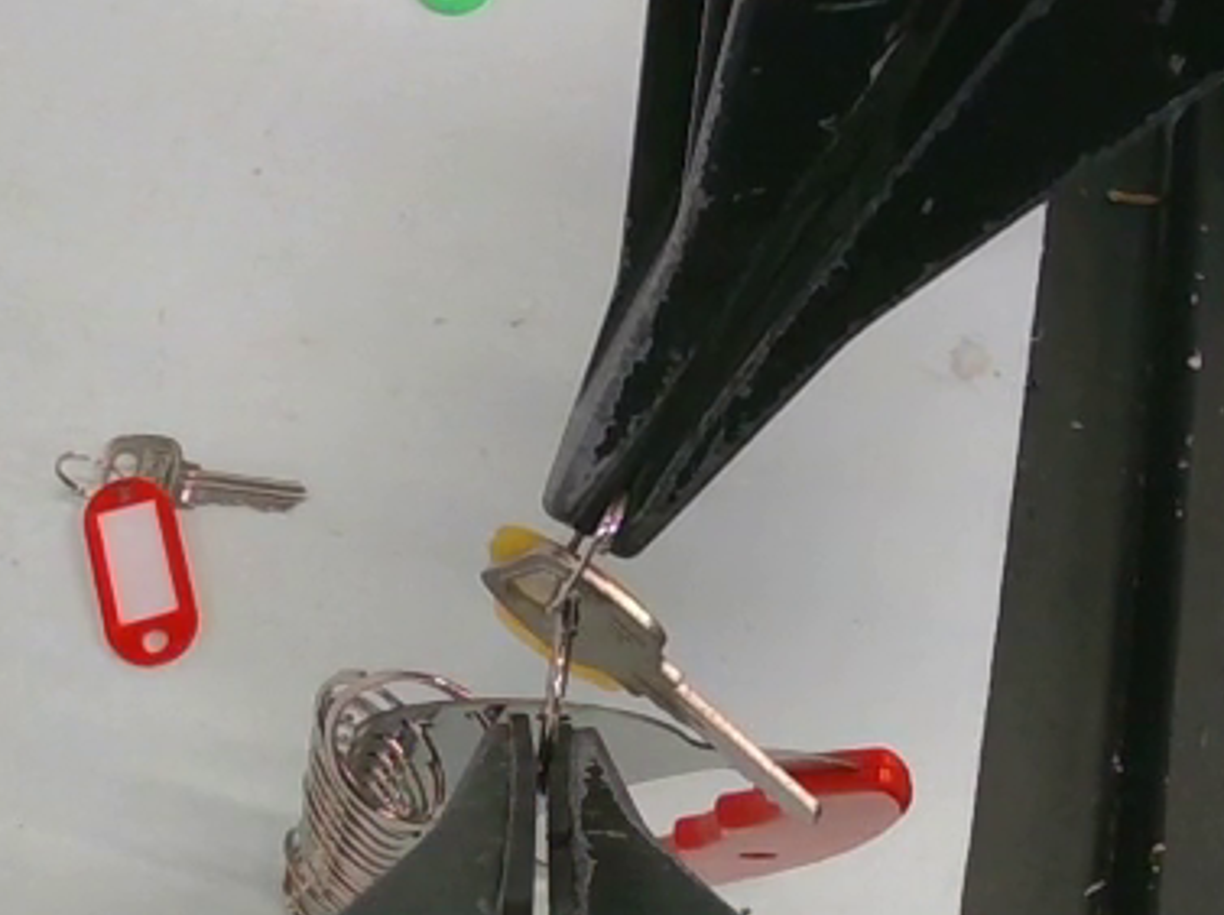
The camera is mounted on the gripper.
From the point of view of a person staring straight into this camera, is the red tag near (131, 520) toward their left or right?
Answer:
right
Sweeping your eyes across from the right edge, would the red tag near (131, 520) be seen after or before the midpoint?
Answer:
after
